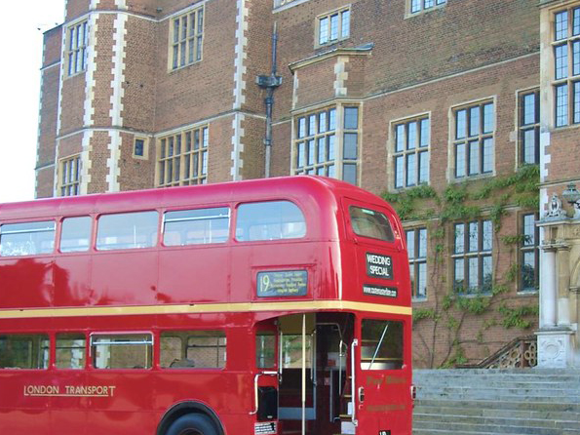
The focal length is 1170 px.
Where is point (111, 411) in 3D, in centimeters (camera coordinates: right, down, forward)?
(-226, 246, 1498)

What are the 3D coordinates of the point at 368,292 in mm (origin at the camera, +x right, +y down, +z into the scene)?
(932, 880, 13819)

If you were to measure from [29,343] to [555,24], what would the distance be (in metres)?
13.1

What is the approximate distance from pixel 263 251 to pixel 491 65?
14694mm

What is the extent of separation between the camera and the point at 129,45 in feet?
121

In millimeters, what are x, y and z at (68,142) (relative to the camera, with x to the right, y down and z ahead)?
(-7024, -2367, 37718)

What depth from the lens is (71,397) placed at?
50.4ft

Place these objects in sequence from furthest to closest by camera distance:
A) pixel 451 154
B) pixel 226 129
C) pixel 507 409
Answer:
pixel 226 129, pixel 451 154, pixel 507 409

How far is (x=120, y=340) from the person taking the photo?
49.4 feet

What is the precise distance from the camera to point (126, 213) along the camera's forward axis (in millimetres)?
15273

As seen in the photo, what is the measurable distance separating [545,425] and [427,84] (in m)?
12.4

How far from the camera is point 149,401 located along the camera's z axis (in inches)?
577

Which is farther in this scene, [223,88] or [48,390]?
[223,88]

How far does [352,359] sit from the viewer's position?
44.6 ft

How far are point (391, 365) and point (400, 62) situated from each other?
16.6 meters

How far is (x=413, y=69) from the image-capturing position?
29.4m

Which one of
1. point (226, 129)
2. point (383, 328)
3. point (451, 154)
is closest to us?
point (383, 328)

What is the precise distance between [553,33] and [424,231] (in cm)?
675

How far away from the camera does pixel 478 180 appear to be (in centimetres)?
2717

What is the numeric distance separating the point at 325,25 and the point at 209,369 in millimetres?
19864

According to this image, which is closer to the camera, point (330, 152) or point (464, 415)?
point (464, 415)

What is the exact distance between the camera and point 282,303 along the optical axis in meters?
13.7

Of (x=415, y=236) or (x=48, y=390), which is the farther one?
(x=415, y=236)
